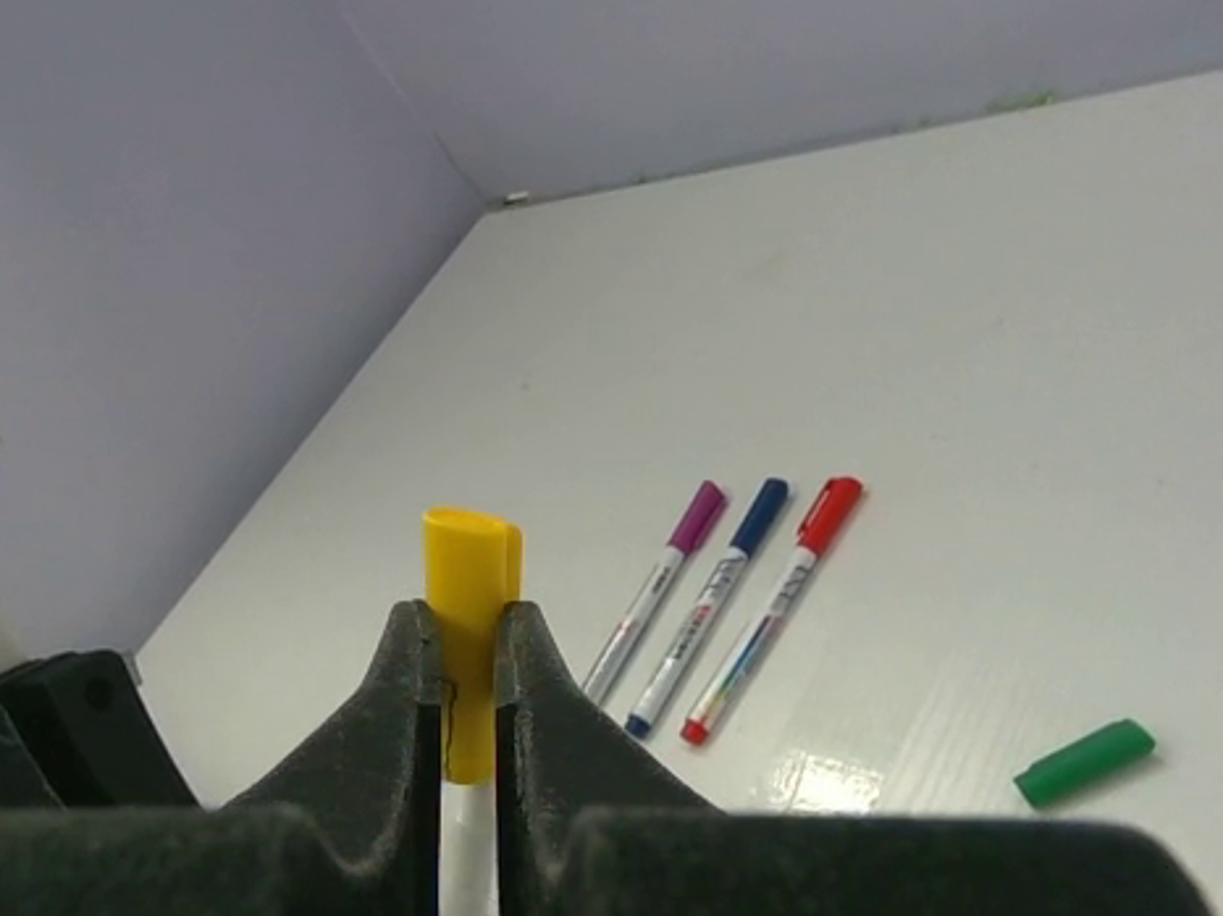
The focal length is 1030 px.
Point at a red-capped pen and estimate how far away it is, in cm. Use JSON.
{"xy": [843, 489], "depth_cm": 45.9}
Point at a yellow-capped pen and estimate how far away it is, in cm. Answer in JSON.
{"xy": [471, 547], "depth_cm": 13.4}
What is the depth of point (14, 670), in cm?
21.3
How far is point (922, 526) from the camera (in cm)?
43.1
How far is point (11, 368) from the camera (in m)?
0.75
